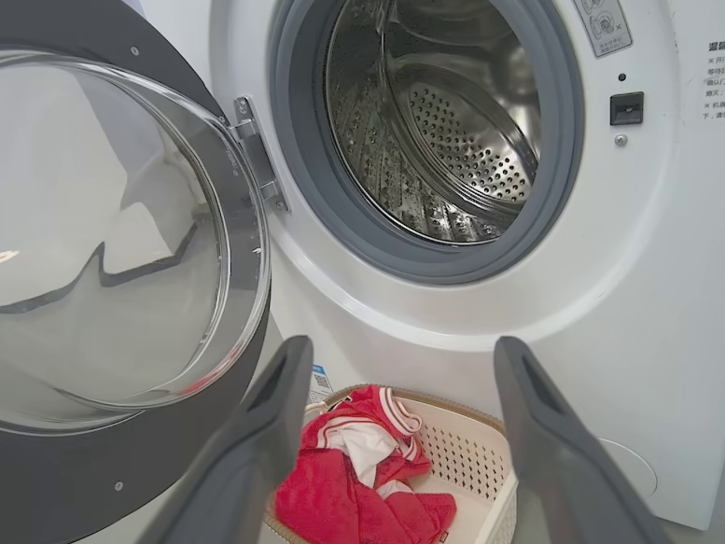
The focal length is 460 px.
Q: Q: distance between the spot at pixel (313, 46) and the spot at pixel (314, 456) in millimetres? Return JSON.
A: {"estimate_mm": 444}
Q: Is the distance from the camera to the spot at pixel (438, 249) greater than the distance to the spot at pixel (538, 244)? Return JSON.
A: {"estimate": true}
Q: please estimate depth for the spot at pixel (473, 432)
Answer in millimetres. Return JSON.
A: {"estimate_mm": 514}
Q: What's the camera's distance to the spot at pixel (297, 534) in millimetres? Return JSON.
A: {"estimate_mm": 477}
